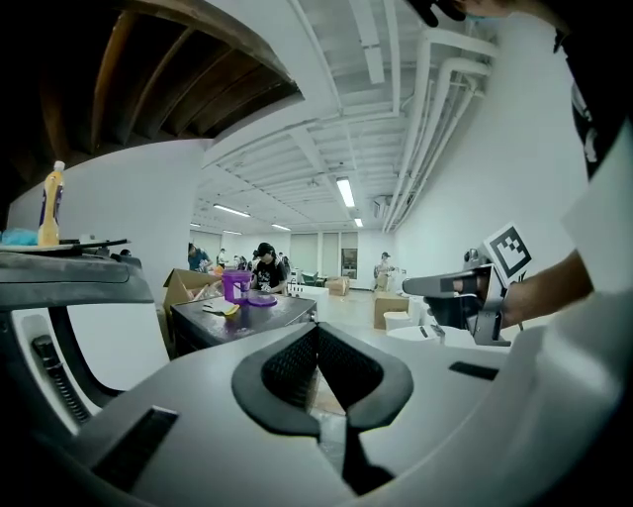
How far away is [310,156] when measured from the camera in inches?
69.61

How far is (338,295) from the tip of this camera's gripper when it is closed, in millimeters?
5082

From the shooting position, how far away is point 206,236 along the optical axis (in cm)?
469.4

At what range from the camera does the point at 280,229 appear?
527.7cm

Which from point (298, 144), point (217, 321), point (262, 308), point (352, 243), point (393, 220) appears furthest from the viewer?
point (352, 243)

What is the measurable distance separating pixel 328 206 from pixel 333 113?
3.13 meters

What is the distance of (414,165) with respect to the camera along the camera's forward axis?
151.9 centimetres

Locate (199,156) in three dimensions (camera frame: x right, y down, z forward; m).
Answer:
(-1.372, -1.124, 1.323)

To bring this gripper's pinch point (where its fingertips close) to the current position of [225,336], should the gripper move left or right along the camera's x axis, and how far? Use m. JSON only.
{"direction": "left", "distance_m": 0.292}

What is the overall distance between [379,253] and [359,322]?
103.85 inches

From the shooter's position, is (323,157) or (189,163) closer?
(189,163)

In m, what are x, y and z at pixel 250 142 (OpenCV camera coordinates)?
(-0.731, -1.241, 1.386)

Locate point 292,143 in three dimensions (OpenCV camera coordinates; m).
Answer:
(-0.312, -1.461, 1.734)

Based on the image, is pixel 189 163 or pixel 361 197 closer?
pixel 189 163

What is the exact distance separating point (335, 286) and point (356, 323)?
1979 mm

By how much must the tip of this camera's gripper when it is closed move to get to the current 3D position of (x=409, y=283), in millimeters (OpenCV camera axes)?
(131, -7, 86)

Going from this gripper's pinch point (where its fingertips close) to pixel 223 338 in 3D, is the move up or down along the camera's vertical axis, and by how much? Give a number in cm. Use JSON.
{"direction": "down", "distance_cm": 20.9}

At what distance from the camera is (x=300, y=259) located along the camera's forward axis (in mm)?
5178

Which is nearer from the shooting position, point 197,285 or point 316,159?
point 197,285

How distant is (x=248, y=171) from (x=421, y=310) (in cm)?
386.7

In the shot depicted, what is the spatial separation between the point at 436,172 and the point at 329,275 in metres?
4.04

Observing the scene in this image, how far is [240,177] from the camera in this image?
101.46 inches

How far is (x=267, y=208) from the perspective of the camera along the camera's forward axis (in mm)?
4302

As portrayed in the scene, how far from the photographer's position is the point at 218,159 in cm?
160.4

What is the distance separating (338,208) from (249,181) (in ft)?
8.41

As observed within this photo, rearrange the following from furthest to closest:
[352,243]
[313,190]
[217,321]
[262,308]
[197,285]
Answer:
[352,243], [313,190], [197,285], [262,308], [217,321]

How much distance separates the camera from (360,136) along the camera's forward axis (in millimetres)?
1567
